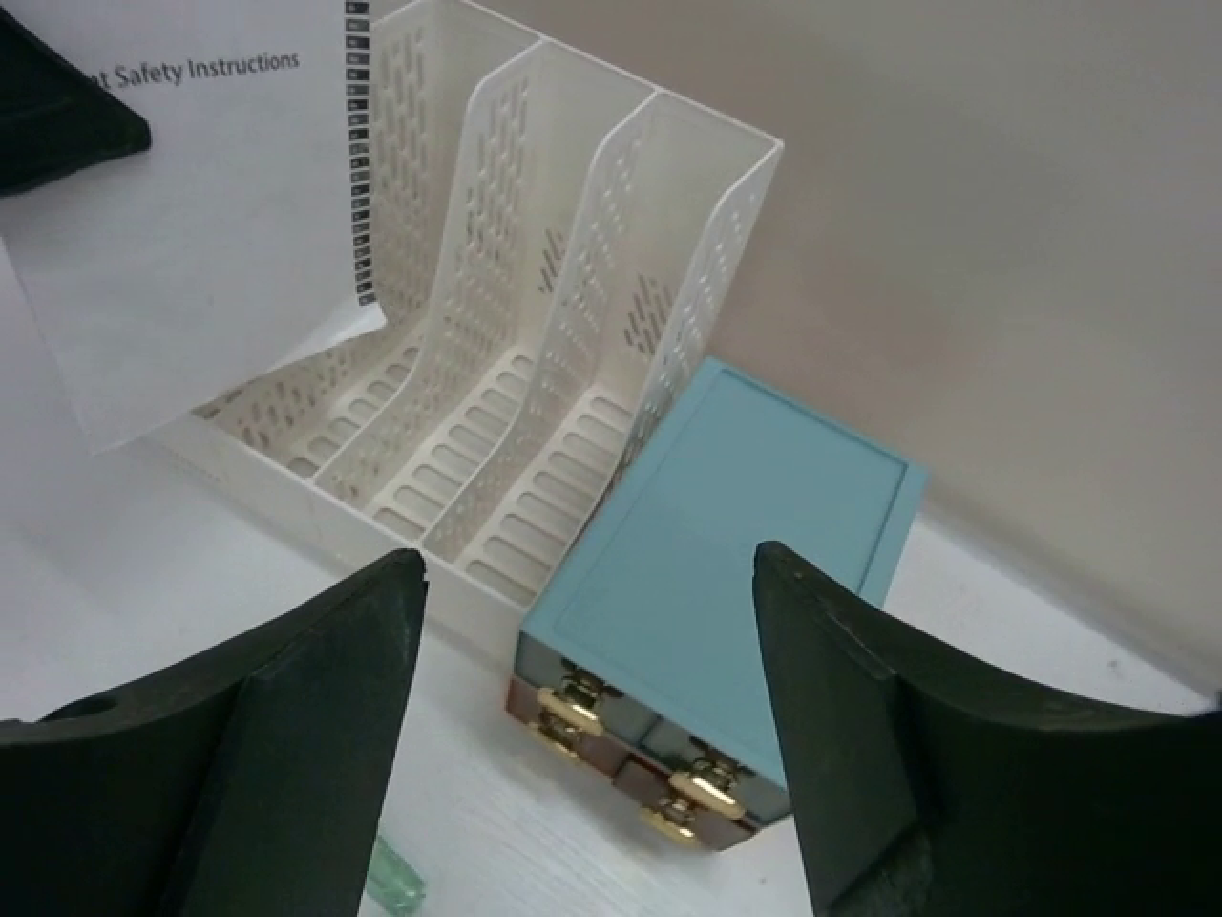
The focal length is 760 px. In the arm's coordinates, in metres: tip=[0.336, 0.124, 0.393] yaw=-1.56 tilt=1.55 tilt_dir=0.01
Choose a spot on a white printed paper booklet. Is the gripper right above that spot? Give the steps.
White printed paper booklet: pixel (193, 230)
Going straight down, the gripper lands at: (486, 890)
Error right in the image ≈ -0.174 m
Error up in the image ≈ 0.228 m
Image right, in the arm's axes = (cos(yaw), sin(yaw)) = (cos(-1.56), sin(-1.56)) = (0.011, -1.000)
Image up, in the arm's axes = (-sin(yaw), cos(yaw)) = (1.000, 0.011)
Move = error right * image right + error up * image up = -0.174 * (0.011, -1.000) + 0.228 * (1.000, 0.011) = (0.226, 0.177) m
New position = tip + move = (0.336, 0.124) + (0.226, 0.177) = (0.562, 0.301) m
Length of the move = sqrt(0.226^2 + 0.177^2) = 0.287 m
Lined up (within 0.02 m)? 0.287 >= 0.02, so no
